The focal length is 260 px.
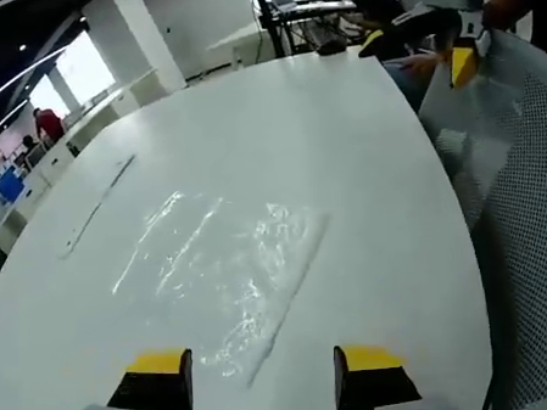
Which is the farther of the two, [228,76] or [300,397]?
[228,76]

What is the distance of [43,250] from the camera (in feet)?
1.417

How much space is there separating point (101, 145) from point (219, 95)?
0.540 m

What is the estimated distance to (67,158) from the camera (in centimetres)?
179.2

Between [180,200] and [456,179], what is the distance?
0.354 m

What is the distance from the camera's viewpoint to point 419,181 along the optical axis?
24.0cm

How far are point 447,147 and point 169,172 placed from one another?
42.4 cm

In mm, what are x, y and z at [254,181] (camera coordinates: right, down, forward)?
(-24, -29, 320)

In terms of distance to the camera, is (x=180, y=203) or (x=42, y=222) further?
(x=42, y=222)

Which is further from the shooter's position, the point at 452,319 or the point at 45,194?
the point at 45,194

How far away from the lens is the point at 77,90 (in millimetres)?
3817

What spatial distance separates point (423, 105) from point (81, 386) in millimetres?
586

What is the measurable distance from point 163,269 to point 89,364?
0.507 ft

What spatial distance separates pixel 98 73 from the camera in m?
3.589

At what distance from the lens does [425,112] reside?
31.3cm

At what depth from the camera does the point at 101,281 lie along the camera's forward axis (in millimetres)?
284

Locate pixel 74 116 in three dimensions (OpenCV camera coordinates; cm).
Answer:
(-350.5, -171.1, 341.2)

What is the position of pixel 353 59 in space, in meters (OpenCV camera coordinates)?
(0.209, -0.380, 0.566)

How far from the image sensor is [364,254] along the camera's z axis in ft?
0.674

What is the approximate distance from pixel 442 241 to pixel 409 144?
14.6cm

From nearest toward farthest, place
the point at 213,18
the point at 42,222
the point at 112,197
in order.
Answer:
the point at 112,197 → the point at 42,222 → the point at 213,18

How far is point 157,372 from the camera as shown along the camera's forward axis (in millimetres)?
72

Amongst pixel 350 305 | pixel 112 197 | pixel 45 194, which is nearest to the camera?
pixel 350 305
